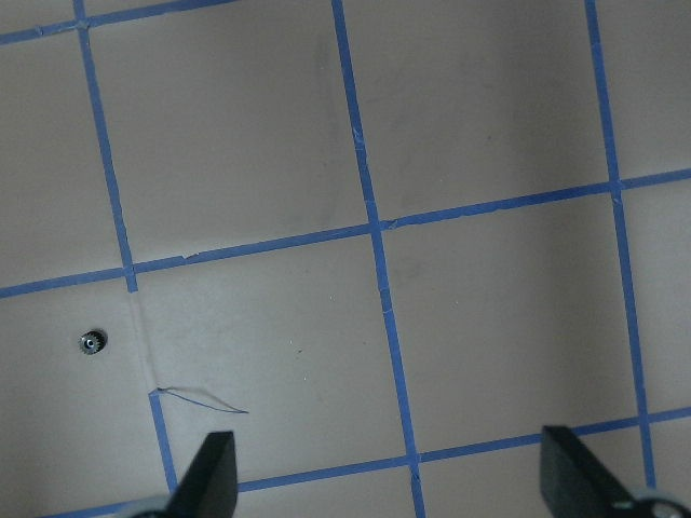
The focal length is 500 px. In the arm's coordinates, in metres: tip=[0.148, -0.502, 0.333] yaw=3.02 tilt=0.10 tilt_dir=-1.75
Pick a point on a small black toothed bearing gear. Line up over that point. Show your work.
Small black toothed bearing gear: pixel (92, 342)
Going straight down, the gripper lands at: (359, 311)
Offset right in the picture ≈ -0.267 m
Offset up in the picture ≈ -0.025 m
Picture right, in the arm's axes = (cos(yaw), sin(yaw)) = (cos(3.02), sin(3.02)) = (-0.993, 0.121)
Picture up, in the arm's axes = (-sin(yaw), cos(yaw)) = (-0.121, -0.993)
Move = offset right × picture right + offset up × picture up = -0.267 × (-0.993, 0.121) + (-0.025) × (-0.121, -0.993) = (0.268, -0.007) m
New position = tip + move = (0.148, -0.502) + (0.268, -0.007) = (0.416, -0.509) m
Length of the move = √(0.268² + (-0.007)²) = 0.268 m
Lined up before moving (within 0.02 m)? 0.268 ≥ 0.02, so no
